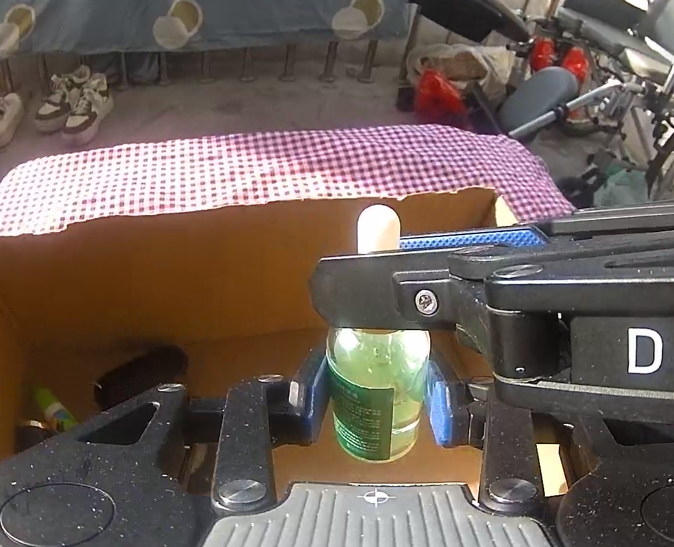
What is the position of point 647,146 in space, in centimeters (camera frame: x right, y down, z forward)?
(81.8, -33.3, 97.5)

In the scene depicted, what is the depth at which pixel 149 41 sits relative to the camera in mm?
1156

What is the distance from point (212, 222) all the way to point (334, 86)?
1.357 metres

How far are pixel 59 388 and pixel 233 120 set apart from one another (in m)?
1.124

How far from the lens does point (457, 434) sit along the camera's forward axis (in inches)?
3.72

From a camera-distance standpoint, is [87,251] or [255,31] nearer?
[87,251]

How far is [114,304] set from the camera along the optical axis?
0.229 metres

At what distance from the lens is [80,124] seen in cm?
105.3

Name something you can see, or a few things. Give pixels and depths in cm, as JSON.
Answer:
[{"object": "open cardboard box", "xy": [71, 289], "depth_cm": 21.4}, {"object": "dark brush", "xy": [145, 368], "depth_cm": 24.2}, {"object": "dropper bottle", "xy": [376, 391], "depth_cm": 11.6}, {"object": "small green tube", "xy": [51, 408], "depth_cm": 21.4}]

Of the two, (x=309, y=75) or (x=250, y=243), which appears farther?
(x=309, y=75)

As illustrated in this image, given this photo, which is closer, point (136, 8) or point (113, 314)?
point (113, 314)

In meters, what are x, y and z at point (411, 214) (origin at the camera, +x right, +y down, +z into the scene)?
(0.039, -0.031, 0.234)

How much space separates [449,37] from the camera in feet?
4.630

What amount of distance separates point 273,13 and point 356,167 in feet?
3.463

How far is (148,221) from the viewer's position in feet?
0.651

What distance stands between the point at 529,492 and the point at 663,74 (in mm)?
1155

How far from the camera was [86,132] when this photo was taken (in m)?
1.065

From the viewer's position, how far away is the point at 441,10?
922 mm
